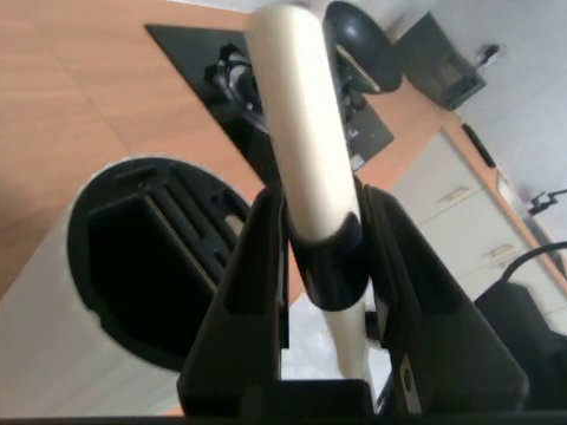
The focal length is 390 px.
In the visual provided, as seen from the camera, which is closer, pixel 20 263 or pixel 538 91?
pixel 20 263

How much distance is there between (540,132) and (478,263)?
672mm

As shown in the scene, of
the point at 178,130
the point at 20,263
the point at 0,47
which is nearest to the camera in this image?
the point at 20,263

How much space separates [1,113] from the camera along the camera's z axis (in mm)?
364

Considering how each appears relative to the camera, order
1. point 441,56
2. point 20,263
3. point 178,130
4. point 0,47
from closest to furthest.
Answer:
1. point 20,263
2. point 0,47
3. point 178,130
4. point 441,56

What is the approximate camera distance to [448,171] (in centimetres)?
175.0

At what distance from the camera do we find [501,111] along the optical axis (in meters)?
1.754

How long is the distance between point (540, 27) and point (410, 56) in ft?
1.802

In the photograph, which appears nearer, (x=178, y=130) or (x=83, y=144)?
(x=83, y=144)

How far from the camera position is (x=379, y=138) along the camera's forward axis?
1.004 metres

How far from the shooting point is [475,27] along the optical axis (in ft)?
5.588

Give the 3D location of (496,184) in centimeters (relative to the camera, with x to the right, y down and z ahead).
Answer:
(97.5, -12.7, 169.1)

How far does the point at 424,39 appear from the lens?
167.3 centimetres

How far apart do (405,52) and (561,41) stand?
0.647 metres

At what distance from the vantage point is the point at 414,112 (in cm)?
139.0

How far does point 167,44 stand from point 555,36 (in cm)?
173.0

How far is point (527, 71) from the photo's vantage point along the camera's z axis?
1654 millimetres

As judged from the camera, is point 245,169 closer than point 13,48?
No

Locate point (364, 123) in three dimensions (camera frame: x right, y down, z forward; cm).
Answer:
(21.0, -23.1, 97.9)

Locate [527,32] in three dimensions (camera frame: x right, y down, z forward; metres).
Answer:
(1.069, -0.789, 1.609)

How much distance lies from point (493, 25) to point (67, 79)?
1846 millimetres

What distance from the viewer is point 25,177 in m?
0.348

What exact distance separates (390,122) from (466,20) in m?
0.987
